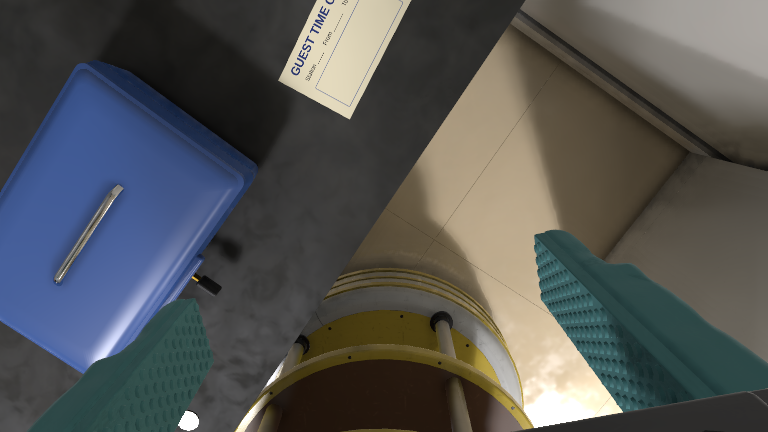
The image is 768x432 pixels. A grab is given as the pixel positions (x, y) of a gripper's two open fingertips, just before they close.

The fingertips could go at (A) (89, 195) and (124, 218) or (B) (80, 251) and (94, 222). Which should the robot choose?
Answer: A

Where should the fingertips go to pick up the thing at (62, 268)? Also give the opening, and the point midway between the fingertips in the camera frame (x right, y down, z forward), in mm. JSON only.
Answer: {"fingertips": [[72, 226], [102, 247]], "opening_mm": 31, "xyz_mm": [-255, 18, 480]}

